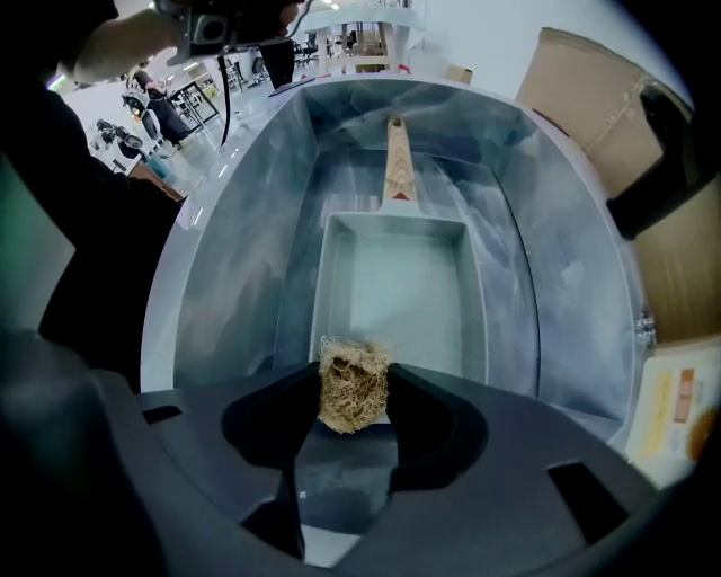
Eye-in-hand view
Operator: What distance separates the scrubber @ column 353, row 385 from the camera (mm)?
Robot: 89
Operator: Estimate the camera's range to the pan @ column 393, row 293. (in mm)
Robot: 182
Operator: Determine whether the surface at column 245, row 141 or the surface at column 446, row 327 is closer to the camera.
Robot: surface at column 245, row 141
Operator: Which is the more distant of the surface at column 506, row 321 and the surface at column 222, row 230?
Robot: surface at column 506, row 321
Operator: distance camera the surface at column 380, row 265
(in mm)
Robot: 191
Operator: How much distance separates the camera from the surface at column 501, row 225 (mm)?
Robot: 208
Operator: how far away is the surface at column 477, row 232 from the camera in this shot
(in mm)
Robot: 205
